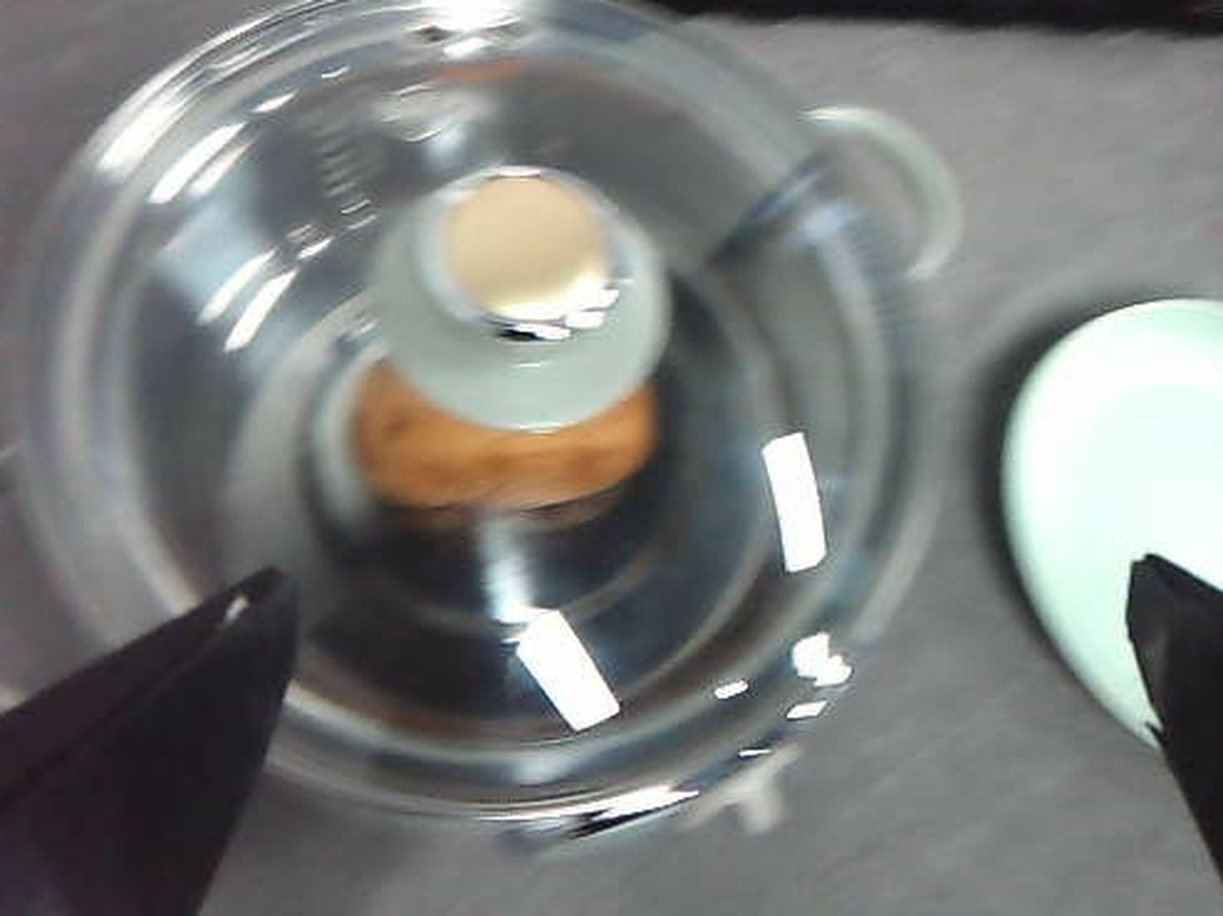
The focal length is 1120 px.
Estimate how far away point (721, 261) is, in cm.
41.3
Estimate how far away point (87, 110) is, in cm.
46.1
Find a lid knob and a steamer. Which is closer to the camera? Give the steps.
Lid knob: at (518, 298), depth ≈ 25.4 cm
Steamer: at (177, 345), depth ≈ 32.2 cm
Compare the depths: 25.4 < 32.2
Closer to the camera: lid knob
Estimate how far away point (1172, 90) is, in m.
0.588
